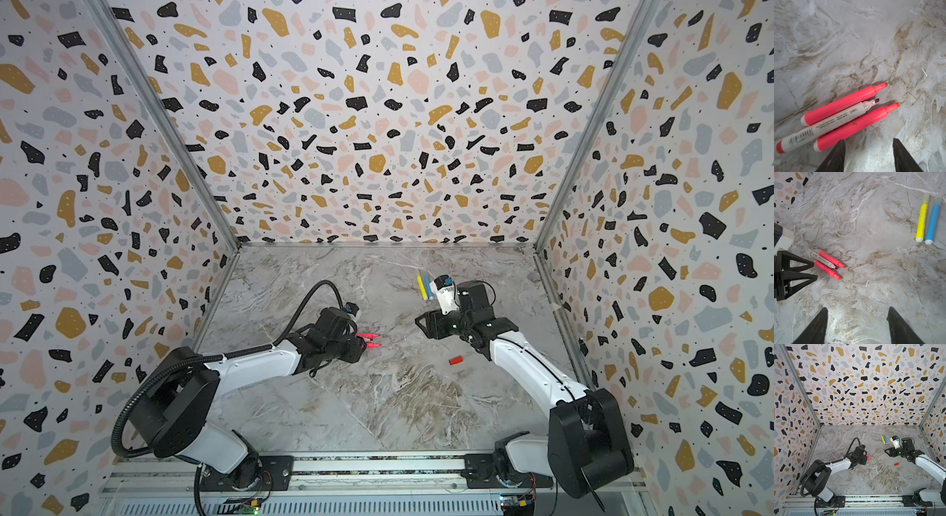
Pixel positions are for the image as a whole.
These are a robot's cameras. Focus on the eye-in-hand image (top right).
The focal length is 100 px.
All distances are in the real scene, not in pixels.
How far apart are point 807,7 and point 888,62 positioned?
0.152m

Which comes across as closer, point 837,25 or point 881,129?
point 881,129

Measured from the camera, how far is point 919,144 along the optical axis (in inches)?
5.39

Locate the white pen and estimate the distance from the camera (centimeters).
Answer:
(826, 126), 12.0 centimeters

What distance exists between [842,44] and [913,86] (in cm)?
13.4

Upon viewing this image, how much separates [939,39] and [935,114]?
13.8cm

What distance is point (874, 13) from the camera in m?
0.178

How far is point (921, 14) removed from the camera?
0.187 metres

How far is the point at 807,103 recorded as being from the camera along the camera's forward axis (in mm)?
139

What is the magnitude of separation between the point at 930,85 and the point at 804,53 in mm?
209

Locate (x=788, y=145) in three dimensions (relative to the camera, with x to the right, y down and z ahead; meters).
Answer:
(-0.078, 0.062, 0.114)

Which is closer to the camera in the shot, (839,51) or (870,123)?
(870,123)

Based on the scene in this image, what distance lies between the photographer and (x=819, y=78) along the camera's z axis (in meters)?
0.147

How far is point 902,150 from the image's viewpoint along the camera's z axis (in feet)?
0.231

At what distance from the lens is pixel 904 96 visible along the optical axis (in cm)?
15.1

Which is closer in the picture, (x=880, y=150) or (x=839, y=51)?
(x=880, y=150)

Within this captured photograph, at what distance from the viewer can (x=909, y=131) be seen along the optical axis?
5.50 inches

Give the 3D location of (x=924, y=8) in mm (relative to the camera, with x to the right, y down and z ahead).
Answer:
(132, -148, 191)
